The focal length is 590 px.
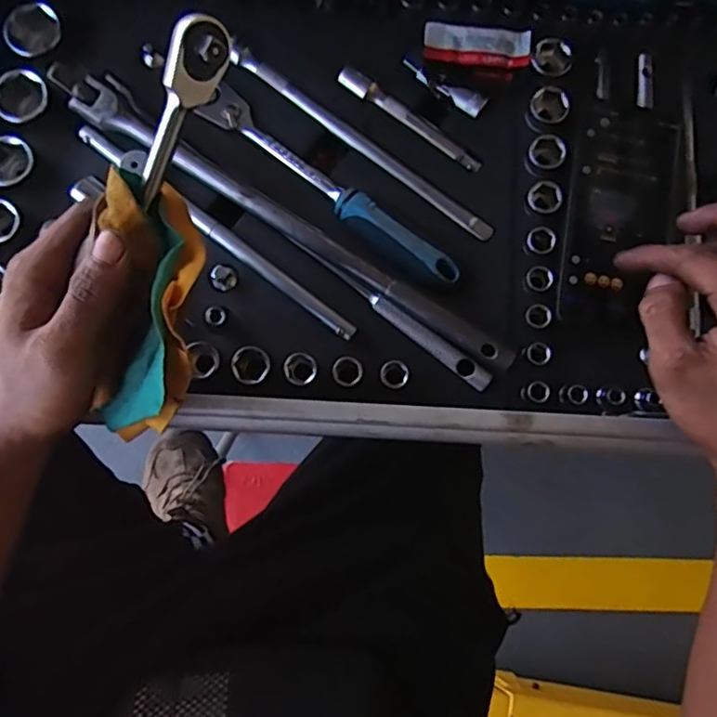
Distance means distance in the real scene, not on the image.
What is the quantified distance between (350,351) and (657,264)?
7.84 inches

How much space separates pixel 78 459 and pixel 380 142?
385 millimetres

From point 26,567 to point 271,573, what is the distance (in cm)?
16.9

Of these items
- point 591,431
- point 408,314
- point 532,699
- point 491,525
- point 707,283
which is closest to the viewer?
point 707,283

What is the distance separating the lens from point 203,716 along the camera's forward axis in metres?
0.357

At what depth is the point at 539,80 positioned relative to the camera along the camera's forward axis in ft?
1.423

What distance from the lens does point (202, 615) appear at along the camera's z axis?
1.363 ft

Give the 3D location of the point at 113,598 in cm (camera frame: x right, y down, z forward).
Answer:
(-17.4, 17.1, 41.8)

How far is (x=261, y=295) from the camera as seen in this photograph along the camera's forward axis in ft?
1.376

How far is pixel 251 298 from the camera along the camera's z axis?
420 millimetres

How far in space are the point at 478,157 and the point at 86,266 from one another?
285 mm

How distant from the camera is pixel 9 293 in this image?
0.297 metres

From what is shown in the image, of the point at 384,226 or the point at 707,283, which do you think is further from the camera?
the point at 384,226

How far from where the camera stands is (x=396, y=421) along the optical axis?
37.0 cm

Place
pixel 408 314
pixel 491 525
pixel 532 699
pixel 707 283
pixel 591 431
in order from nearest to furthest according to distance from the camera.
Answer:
pixel 707 283
pixel 591 431
pixel 408 314
pixel 532 699
pixel 491 525

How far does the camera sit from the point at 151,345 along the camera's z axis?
12.08 inches

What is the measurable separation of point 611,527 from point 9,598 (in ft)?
3.497

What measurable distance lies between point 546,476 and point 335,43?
37.48 inches

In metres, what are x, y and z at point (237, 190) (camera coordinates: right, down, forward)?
(-0.085, -0.117, 0.411)

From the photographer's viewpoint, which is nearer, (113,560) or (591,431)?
(591,431)

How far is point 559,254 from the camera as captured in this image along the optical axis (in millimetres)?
409

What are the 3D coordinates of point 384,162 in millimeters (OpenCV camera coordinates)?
(19, -145, 435)

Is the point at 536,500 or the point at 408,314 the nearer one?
the point at 408,314
